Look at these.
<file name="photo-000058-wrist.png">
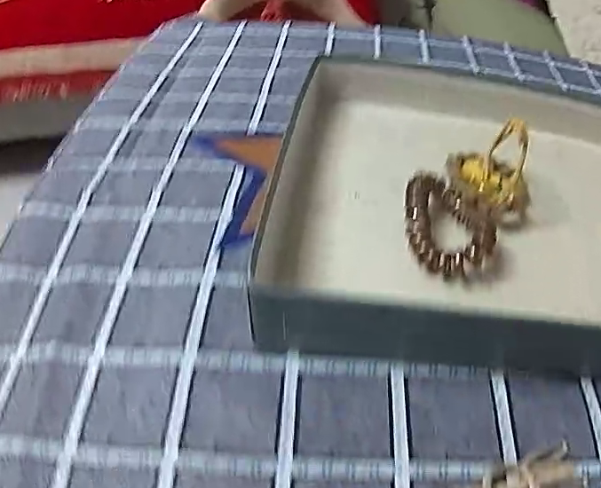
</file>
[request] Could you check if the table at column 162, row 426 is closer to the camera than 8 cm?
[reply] No.
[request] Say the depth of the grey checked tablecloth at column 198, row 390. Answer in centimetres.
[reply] 19.1 cm or so.
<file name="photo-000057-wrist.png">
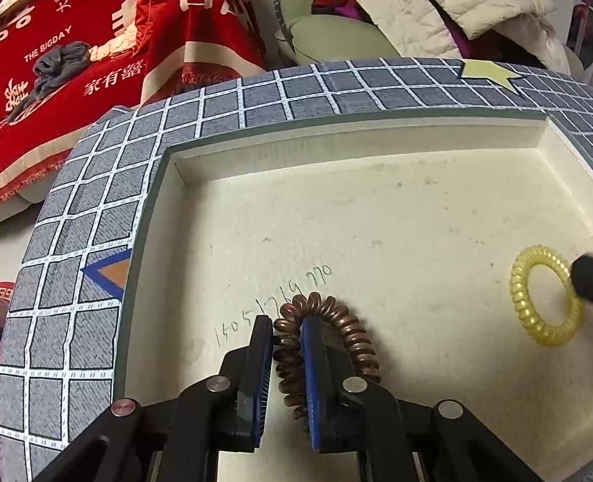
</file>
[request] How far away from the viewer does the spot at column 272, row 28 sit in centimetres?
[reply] About 120.4 cm from the camera.
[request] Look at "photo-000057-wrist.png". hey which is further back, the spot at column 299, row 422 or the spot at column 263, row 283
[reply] The spot at column 263, row 283 is farther.
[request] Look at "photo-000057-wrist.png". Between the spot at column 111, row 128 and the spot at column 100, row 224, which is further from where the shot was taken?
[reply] It's the spot at column 111, row 128.
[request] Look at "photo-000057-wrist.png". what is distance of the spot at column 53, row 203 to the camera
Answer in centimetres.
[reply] Estimated at 21.2 cm.
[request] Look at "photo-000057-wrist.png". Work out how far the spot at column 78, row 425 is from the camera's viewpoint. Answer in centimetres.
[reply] Roughly 11.1 cm.
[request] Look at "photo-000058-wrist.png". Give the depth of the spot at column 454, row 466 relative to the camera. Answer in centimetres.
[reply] Estimated at 16.8 cm.
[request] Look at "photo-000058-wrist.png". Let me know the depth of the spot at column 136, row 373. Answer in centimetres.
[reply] I'd say 19.7 cm.
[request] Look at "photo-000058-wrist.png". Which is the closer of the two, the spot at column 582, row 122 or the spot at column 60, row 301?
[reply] Closer: the spot at column 60, row 301
